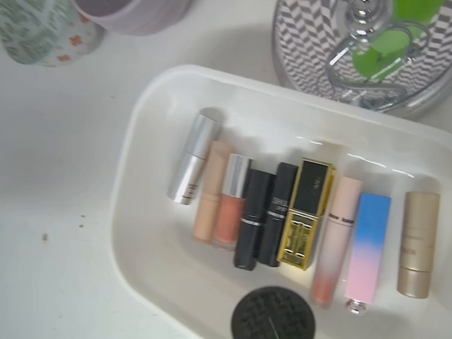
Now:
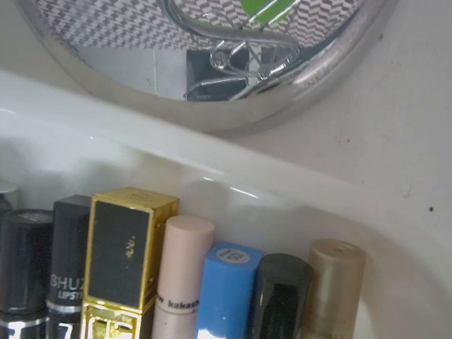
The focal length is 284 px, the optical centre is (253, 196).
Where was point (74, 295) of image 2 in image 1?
[283, 209]
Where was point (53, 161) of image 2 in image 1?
[272, 147]
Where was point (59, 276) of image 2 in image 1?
[278, 198]
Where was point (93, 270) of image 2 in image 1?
[296, 195]
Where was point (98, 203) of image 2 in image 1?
[304, 161]
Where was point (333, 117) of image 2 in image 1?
[435, 122]
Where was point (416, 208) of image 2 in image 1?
out of view
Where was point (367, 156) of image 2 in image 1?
out of view
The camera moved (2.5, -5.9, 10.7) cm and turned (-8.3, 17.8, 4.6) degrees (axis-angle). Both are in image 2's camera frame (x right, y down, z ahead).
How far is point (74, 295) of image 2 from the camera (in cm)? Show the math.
Same point in image 1: (283, 209)
Lens distortion: small, but non-square pixels can throw off triangulation
Depth by eye ≈ 11.2 cm
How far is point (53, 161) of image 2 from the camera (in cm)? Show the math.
Same point in image 1: (272, 147)
Lens distortion: small
Corrected for the turn = (272, 147) rotated by (8.3, -17.8, -4.6) degrees = (175, 103)
Parallax in x = 175 − 53 = 122 px
Pixels from centre = 175 − 253 = -78 px
Depth = (focal length × move right − pixels from centre × move ahead) ÷ parallax = (284 × 2.5 − (-78) × 10.7) ÷ 122 = (710 − (-834.6)) ÷ 122 = 1544.6 ÷ 122 = 12.7 cm
